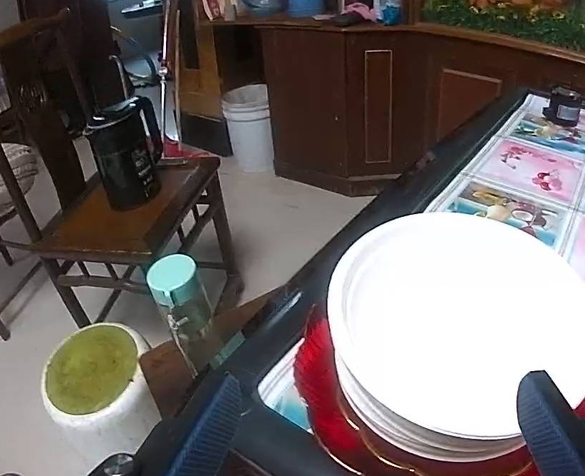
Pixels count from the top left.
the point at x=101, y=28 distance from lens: 312.9 cm
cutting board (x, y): no cutting board in view
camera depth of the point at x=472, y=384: 19.5 cm
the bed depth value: not in frame
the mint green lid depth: 51.5 cm
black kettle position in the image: x=125, y=153
